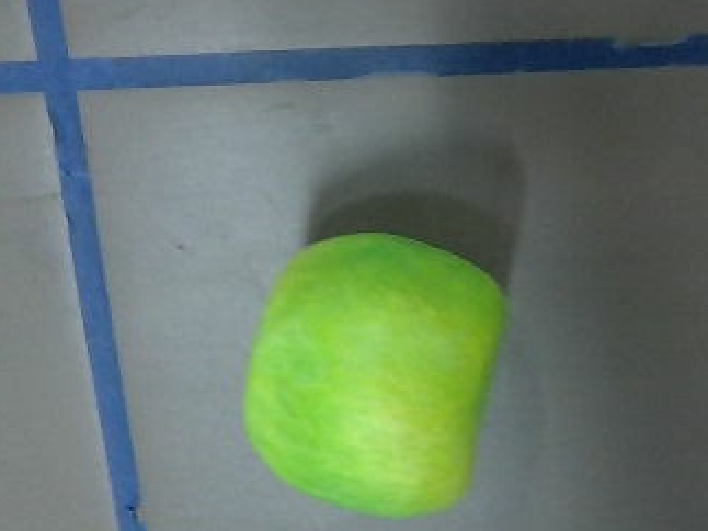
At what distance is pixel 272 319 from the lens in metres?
0.29

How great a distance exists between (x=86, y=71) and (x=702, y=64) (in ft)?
0.63

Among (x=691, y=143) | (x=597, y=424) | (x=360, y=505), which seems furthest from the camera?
(x=597, y=424)

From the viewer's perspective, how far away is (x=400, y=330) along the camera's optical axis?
273 mm

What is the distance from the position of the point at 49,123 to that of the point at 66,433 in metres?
0.11

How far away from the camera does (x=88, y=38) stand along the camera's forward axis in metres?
0.32

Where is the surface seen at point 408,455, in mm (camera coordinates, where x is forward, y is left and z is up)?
(275, -15, -51)

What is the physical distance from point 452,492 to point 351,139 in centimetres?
11.5

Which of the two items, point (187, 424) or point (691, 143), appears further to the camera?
point (187, 424)

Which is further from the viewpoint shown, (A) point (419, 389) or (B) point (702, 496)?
(B) point (702, 496)

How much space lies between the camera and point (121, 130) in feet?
1.09

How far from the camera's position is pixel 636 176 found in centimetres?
32.0

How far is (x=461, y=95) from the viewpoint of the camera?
317 millimetres

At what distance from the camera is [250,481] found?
37.1 cm

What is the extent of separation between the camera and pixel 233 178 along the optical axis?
0.33 m

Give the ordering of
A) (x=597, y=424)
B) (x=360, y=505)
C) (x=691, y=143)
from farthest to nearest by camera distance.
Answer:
(x=597, y=424) → (x=691, y=143) → (x=360, y=505)

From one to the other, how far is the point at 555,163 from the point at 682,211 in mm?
45

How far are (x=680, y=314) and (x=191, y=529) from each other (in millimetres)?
190

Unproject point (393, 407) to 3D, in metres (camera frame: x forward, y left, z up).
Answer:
(0.272, -0.011, -0.037)

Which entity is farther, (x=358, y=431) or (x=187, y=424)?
(x=187, y=424)

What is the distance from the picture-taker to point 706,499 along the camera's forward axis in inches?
14.06

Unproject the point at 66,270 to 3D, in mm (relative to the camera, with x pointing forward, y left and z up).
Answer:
(350, 94, -2)

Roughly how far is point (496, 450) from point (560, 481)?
0.03 metres
